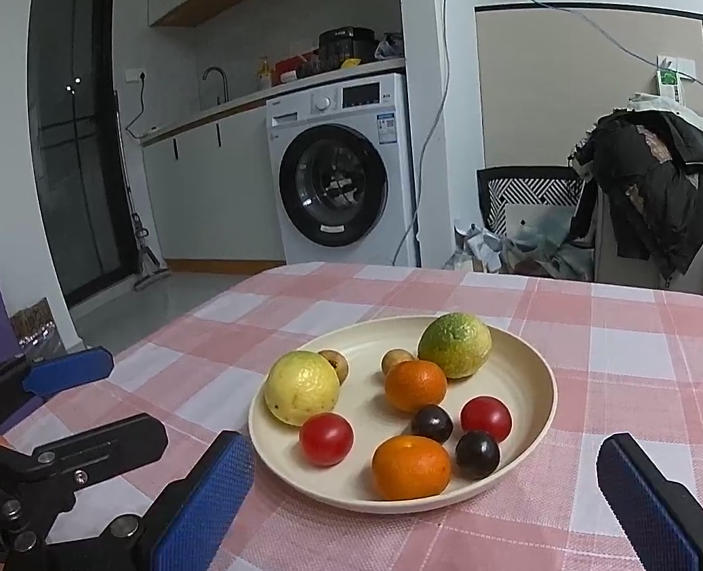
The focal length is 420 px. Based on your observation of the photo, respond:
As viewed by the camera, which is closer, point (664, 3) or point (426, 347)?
point (426, 347)

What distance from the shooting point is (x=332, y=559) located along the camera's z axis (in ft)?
0.577

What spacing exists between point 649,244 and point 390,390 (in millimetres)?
1046

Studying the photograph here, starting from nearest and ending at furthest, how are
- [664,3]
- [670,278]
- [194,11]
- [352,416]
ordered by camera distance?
[352,416]
[670,278]
[664,3]
[194,11]

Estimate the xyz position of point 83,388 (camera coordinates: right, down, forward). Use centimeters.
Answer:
(-30.4, 10.2, 38.3)

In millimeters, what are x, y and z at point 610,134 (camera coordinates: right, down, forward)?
(841, -537, 1138)

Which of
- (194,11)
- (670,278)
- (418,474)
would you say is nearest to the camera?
(418,474)

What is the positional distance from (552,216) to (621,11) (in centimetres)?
129.6

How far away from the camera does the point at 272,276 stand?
0.624m

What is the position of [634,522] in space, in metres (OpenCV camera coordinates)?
(0.062, 0.053, 0.066)

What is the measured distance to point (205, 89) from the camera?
111.63 inches

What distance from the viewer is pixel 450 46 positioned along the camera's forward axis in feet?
4.917

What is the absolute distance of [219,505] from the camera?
8.5 centimetres

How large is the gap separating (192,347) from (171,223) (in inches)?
102.00

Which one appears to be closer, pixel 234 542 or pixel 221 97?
pixel 234 542

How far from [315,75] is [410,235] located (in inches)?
31.88

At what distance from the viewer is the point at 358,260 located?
70.55 inches

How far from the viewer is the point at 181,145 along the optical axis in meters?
2.374

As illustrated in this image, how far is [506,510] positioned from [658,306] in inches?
12.50

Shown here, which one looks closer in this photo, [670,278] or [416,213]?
[670,278]

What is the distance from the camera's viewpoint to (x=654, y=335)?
306 mm

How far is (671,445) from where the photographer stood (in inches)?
7.38

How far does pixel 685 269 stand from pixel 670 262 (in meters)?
0.053
